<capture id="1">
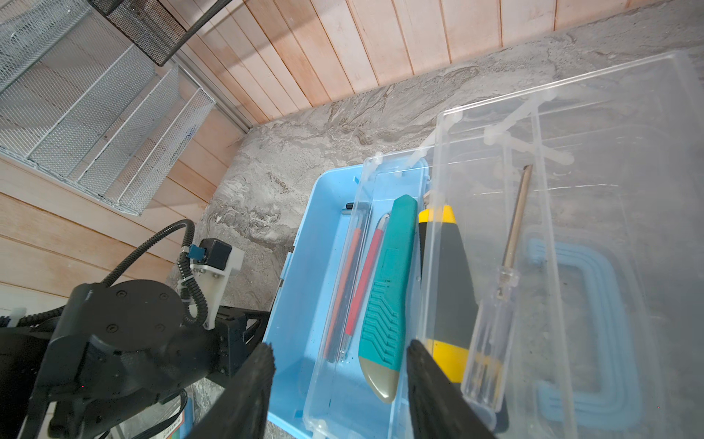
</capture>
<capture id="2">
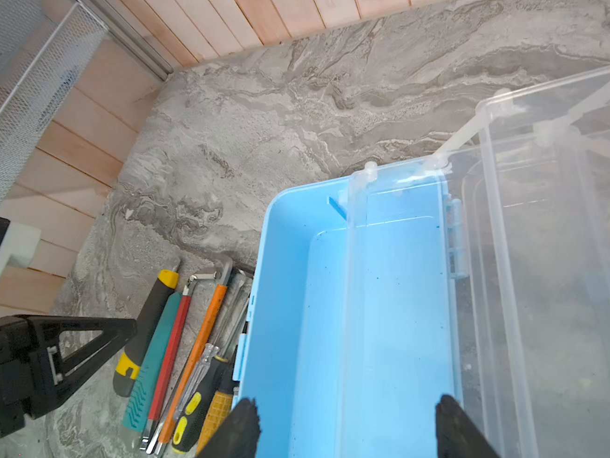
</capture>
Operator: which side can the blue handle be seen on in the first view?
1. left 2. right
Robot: 2.
